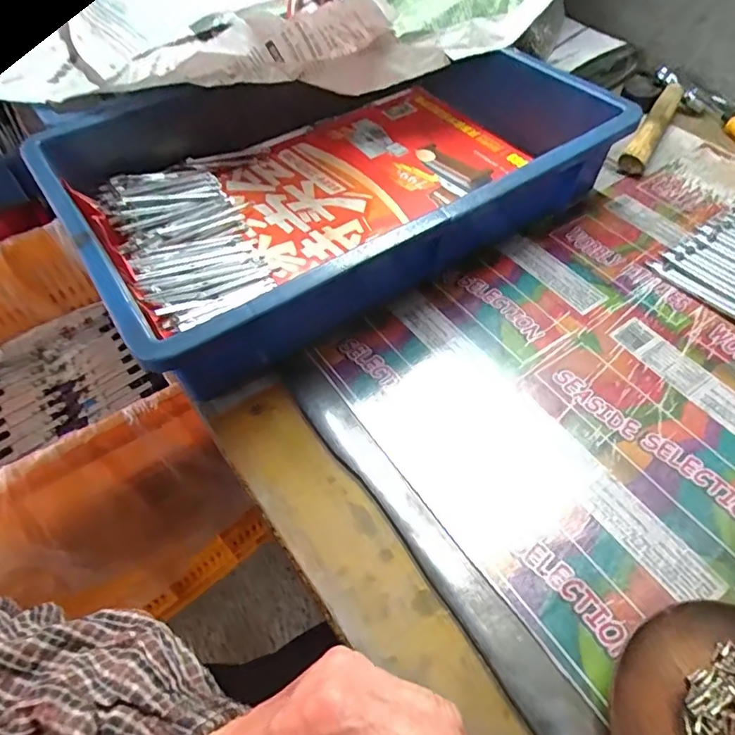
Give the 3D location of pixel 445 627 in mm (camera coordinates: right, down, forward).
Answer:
(41, 135, 274)

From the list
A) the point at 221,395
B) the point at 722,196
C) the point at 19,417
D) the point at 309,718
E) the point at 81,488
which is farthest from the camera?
the point at 19,417

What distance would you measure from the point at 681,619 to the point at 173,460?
1.634 feet

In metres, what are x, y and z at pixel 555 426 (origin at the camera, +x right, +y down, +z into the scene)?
(0.123, 0.038, 0.344)

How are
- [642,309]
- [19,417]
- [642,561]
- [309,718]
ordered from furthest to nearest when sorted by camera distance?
[19,417] → [642,309] → [642,561] → [309,718]

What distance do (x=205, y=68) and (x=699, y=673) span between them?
51.4cm

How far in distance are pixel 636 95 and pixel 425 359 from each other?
0.40m

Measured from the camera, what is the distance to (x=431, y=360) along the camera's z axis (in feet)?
1.23

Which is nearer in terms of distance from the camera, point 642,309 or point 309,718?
point 309,718

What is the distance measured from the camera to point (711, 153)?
50.6 cm

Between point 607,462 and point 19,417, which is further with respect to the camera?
point 19,417

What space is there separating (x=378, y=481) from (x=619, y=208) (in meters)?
0.33

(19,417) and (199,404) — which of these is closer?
(199,404)

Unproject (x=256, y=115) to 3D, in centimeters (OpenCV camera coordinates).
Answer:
(-10.6, -24.1, 50.2)

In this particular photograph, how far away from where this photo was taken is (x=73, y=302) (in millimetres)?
749

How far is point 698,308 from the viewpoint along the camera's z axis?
39.6 cm

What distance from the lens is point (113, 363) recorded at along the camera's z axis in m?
0.73

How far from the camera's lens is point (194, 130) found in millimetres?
488

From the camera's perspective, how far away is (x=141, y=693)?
0.730ft

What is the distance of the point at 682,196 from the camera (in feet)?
1.56

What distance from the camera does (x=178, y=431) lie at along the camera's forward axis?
1.819 ft

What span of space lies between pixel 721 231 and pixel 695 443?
0.21 m

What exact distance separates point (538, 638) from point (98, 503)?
473 mm
